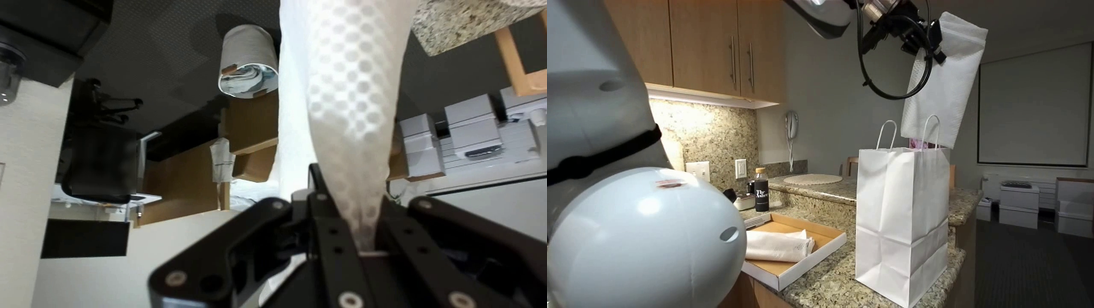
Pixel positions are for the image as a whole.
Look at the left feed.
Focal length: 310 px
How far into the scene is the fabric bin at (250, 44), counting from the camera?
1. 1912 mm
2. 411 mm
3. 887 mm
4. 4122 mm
1.
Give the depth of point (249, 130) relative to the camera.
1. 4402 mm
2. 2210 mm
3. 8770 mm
2.
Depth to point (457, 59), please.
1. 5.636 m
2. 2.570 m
2.
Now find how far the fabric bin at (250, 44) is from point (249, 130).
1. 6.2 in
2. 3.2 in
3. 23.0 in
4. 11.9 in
3.
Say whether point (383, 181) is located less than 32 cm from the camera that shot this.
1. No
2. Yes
2.
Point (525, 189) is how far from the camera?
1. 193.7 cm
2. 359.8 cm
2.
